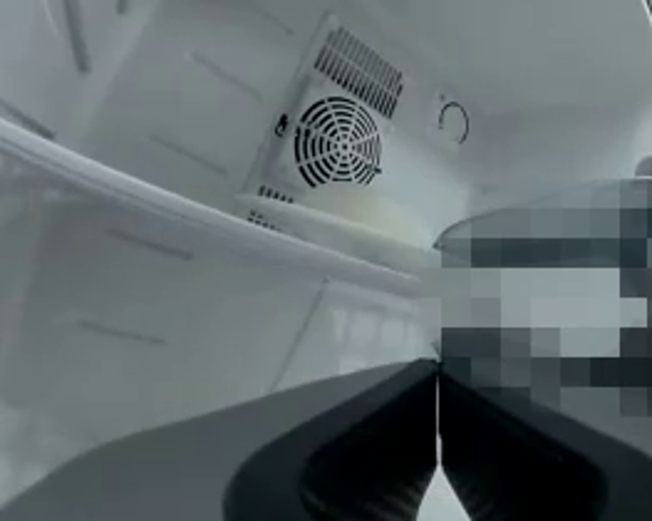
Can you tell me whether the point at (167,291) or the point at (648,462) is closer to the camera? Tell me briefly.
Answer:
The point at (648,462) is nearer.
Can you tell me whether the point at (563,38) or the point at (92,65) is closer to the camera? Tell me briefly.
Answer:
The point at (92,65) is nearer.
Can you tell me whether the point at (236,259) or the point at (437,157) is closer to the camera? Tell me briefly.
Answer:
The point at (236,259) is nearer.
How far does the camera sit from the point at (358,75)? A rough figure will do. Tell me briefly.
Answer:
29 centimetres from the camera.
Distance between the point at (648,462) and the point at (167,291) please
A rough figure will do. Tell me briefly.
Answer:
Straight line: 26 centimetres.
